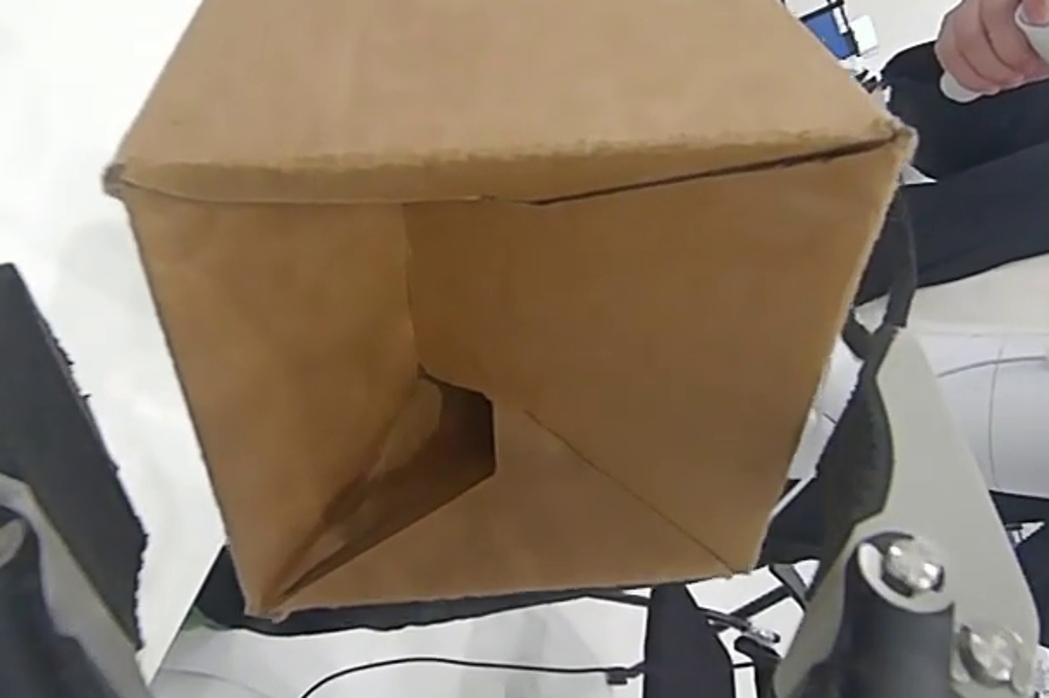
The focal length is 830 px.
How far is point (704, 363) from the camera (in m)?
0.11
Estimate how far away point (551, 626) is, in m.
2.08
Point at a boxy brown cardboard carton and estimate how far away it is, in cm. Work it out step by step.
Position in the image: (571, 97)
Edge pixels: (132, 223), (848, 307)
Span in pixels = sqrt((848 - 132)^2 + (307 - 223)^2) = 721 px
Actual span ≈ 8.1 cm
Distance = focal length * actual span / span in pixels = 830 * 8.1 / 721 = 9.3 cm
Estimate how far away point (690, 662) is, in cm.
164.8
